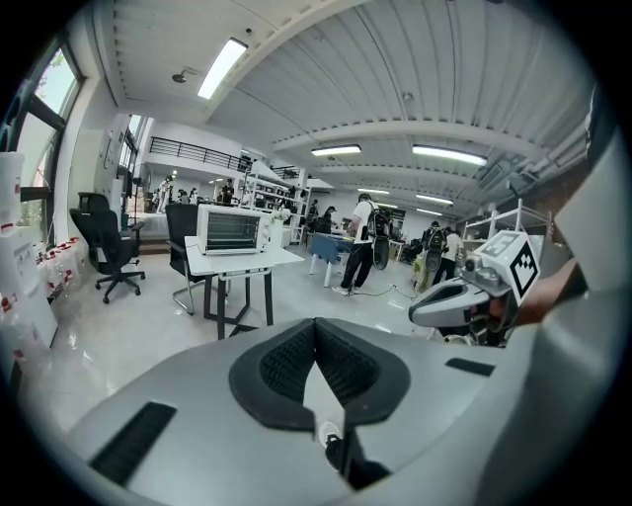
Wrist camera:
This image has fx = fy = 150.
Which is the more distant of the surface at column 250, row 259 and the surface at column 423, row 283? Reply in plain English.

I think the surface at column 423, row 283.

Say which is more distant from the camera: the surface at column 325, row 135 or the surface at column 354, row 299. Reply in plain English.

I'd go with the surface at column 325, row 135.

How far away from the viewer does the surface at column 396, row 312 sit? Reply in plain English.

Around 1.95 m.

